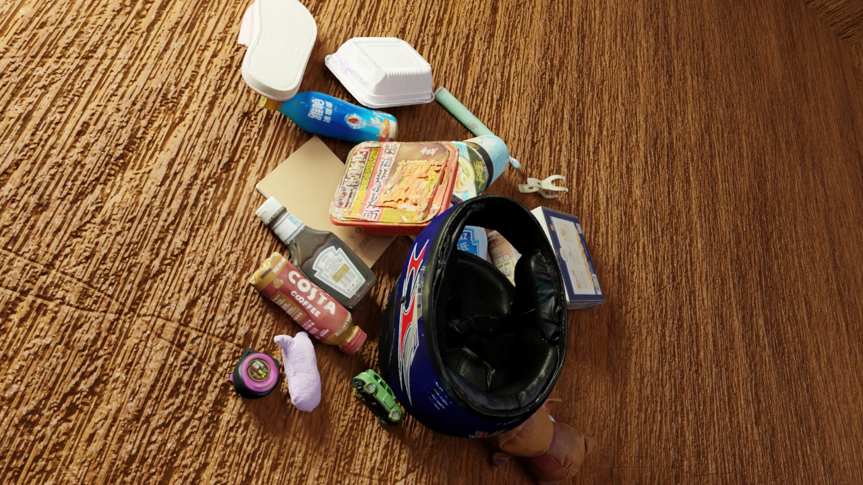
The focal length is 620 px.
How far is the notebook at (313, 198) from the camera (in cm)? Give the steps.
Opposite edges: (284, 160), (380, 256)
True size ≈ 21.1 cm
Apparent size = √((380 − 284)² + (256 − 160)²) = 136 px
Depth = focal length × true size / apparent size = 620 × 21.1 / 136 = 96.2 cm
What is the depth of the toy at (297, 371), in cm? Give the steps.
Opposite edges: (288, 335), (310, 411)
True size ≈ 10.5 cm
Apparent size = √((310 − 288)² + (411 − 335)²) = 79 px
Depth = focal length × true size / apparent size = 620 × 10.5 / 79 = 82.4 cm
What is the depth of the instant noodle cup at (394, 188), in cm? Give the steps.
Opposite edges: (336, 188), (454, 188)
True size ≈ 18.0 cm
Apparent size = 454 − 336 = 118 px
Depth = focal length × true size / apparent size = 620 × 18.0 / 118 = 94.6 cm
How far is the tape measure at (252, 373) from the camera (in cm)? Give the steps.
Opposite edges: (265, 353), (245, 397)
True size ≈ 6.1 cm
Apparent size = √((265 − 245)² + (397 − 353)²) = 48 px
Depth = focal length × true size / apparent size = 620 × 6.1 / 48 = 78.8 cm
